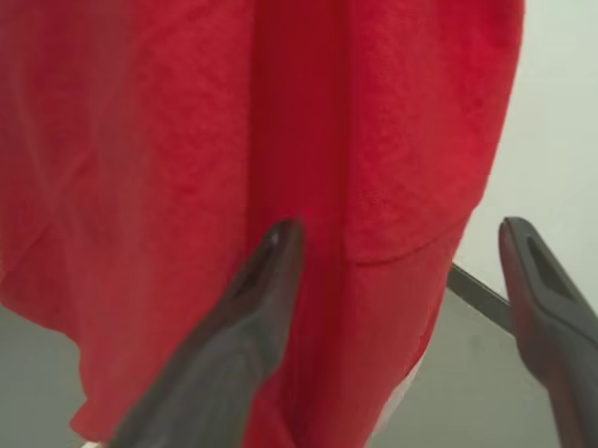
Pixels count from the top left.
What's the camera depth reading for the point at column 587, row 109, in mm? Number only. 473
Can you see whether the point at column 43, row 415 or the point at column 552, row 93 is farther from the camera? point at column 43, row 415
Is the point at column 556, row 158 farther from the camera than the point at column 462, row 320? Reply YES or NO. NO
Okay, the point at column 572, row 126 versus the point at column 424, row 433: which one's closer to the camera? point at column 572, row 126
